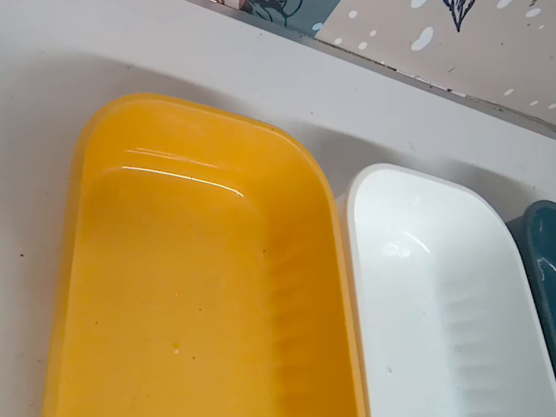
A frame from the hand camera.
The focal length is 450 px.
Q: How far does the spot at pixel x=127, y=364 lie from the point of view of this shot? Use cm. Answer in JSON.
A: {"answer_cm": 24.8}
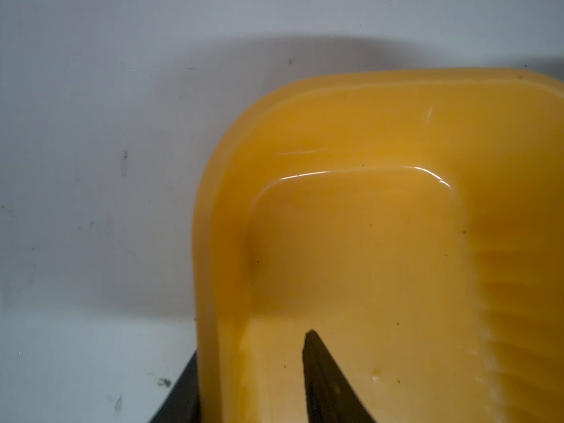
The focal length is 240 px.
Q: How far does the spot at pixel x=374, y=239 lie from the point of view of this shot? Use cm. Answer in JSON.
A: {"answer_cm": 14.0}
